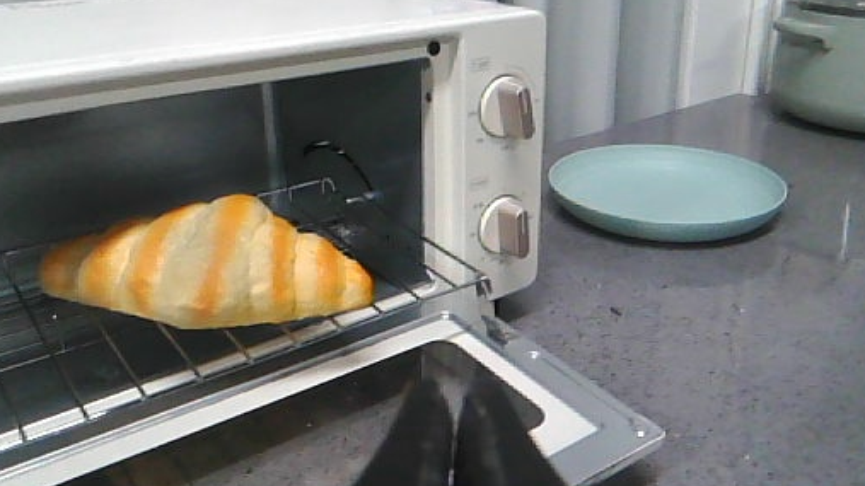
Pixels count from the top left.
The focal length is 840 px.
Operator: How do the teal plate and the bread compare, which is closer to the camera?
Robot: bread
Operator: The length of the bread is what in mm? No need to be exact.
Robot: 148
